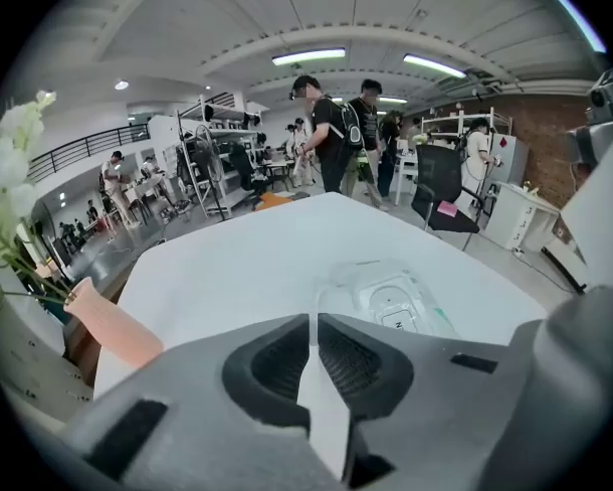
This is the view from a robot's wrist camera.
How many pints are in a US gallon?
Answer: Eight pints
Estimate the real-world distance between point <300, 230> and the point at <392, 300>.
Answer: Straight line: 262 mm.
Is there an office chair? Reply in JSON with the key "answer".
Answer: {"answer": "yes"}
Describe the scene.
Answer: A fisheye view shows a white table in a large indoor workspace, with a clear plastic item on the table and a pink vase of white flowers at the left. Several people stand in the background among shelves, desks and equipment. Part of a grey gripper fills the bottom of the picture.
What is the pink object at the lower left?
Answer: It is a pink vase holding white flowers.
